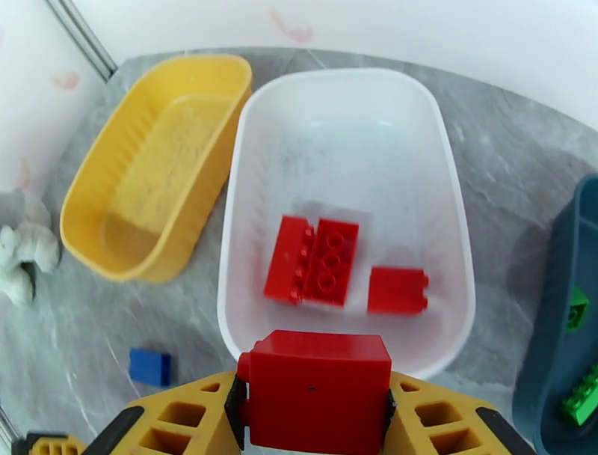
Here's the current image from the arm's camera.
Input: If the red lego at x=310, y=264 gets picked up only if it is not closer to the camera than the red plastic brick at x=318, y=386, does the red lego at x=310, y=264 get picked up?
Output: yes
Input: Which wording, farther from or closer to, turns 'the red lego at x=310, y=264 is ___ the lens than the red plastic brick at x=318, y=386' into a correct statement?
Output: farther from
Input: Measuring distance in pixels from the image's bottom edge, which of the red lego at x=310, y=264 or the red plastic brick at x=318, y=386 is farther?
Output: the red lego
